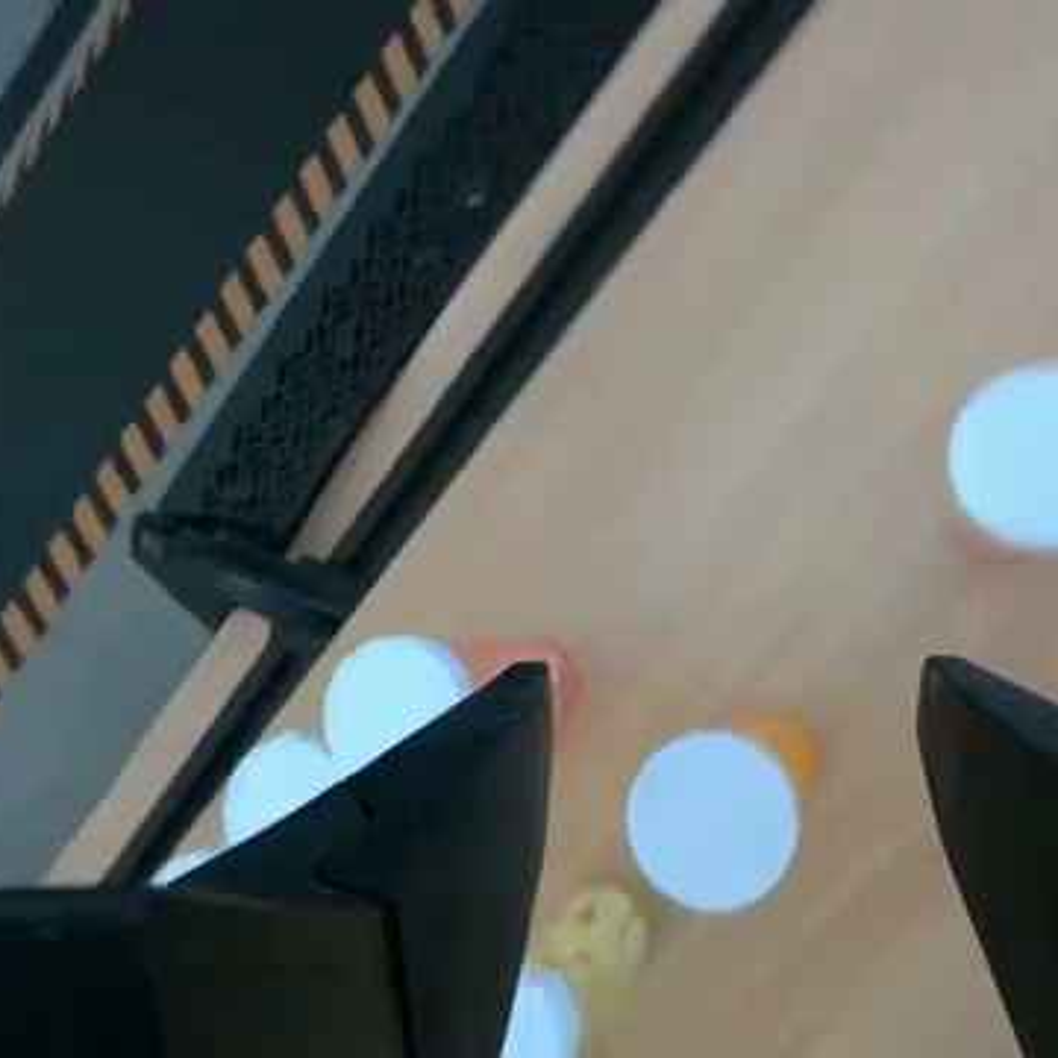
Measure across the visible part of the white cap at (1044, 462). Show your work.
Physical span ≈ 2.7 cm
Opposite edges: (1044, 362), (1044, 551)
Span in pixels = 551 − 362 = 189 px
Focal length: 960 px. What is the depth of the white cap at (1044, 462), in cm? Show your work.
Distance from the camera = focal length × physical span / span in pixels = 960 × 2.7 / 189 = 13.7 cm
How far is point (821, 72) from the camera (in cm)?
21.1
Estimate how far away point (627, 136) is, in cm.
26.0
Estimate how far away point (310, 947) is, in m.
0.049
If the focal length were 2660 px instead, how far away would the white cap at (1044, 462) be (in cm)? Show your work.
Distance from the camera = focal length × physical span / span in pixels = 2660 × 2.7 / 189 = 38.0 cm
